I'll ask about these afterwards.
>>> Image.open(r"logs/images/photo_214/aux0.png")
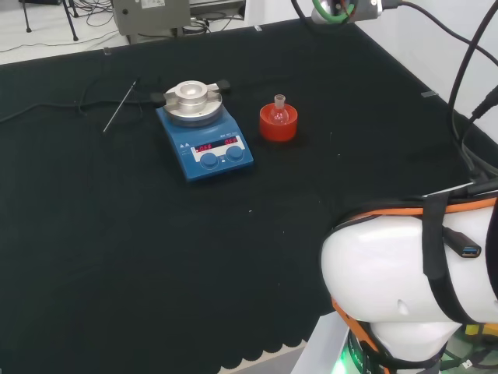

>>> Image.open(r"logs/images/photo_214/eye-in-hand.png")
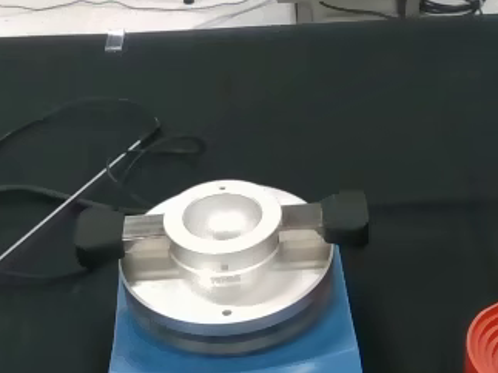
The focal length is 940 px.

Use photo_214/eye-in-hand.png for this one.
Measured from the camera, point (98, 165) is 87.6 cm away.
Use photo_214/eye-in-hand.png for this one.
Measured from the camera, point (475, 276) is 72.2 cm away.
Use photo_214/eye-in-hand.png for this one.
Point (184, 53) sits 103.6 cm from the camera.
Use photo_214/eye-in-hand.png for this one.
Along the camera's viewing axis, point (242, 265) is 59.3 cm out.
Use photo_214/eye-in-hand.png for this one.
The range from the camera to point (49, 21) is 280.6 cm.
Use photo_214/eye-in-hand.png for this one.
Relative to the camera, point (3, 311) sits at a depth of 72.6 cm.
